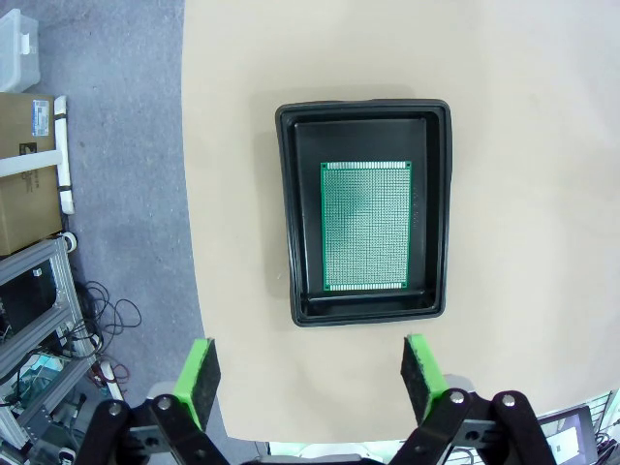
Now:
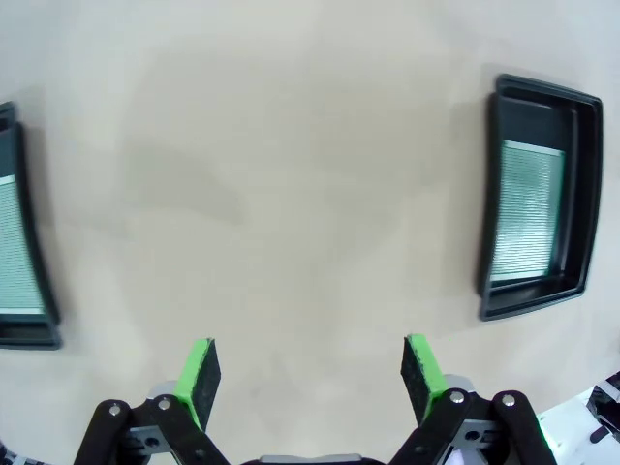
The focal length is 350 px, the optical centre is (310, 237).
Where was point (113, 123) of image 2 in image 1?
[511, 143]
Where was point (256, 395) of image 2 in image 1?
[535, 345]
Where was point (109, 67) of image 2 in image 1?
[510, 100]
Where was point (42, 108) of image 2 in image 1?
[452, 113]
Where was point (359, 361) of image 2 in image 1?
[591, 319]
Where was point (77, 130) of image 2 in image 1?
[484, 140]
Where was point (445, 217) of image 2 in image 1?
out of view
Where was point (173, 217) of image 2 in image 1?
[536, 216]
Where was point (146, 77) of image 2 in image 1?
[534, 116]
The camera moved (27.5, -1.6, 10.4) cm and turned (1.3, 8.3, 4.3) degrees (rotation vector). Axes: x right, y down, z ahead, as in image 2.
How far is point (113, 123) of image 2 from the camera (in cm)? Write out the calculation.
Same point in image 1: (511, 143)
Lens distortion: too large to triangulate
Depth by eye ~ 20.6 cm
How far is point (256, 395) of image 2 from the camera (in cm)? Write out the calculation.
Same point in image 1: (535, 345)
Lens distortion: too large to triangulate
Depth by eye ~ 27.7 cm
